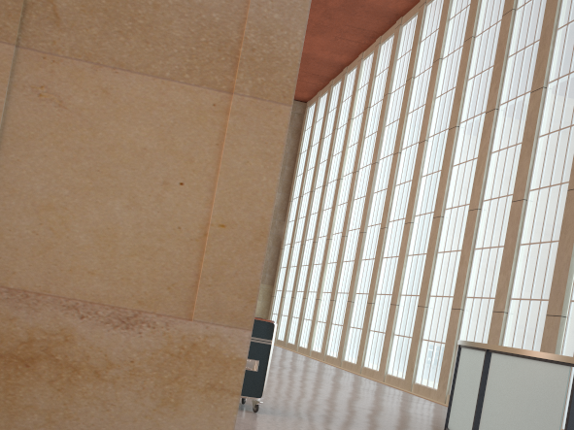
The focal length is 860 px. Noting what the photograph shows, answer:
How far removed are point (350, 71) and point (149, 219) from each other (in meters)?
46.3

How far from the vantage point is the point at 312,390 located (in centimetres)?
2040

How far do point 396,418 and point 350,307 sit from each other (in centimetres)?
2527

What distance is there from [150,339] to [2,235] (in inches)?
61.3

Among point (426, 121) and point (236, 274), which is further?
point (426, 121)

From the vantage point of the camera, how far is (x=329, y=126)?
5566 centimetres

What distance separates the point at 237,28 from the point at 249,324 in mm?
2666

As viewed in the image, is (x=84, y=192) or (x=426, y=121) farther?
(x=426, y=121)

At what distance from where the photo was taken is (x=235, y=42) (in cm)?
788

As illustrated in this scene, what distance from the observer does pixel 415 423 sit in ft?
55.3

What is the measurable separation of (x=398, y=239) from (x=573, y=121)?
13.6m

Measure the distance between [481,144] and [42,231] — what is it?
25266 mm

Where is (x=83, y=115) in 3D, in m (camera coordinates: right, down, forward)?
(-1.78, -0.86, 7.55)

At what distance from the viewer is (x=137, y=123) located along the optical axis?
764 centimetres

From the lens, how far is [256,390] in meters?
13.8

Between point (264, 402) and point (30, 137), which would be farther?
point (264, 402)

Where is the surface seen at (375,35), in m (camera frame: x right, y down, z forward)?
(4.70, -9.56, 47.38)

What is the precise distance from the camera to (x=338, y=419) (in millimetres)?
15033

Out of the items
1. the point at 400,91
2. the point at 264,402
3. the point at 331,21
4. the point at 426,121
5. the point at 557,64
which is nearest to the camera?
the point at 264,402

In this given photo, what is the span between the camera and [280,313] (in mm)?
58427

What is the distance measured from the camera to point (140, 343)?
7.46 m

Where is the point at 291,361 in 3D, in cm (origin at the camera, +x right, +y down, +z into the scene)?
(19, 558, 3243)

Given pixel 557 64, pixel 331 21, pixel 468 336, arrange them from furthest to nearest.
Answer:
pixel 331 21 → pixel 468 336 → pixel 557 64
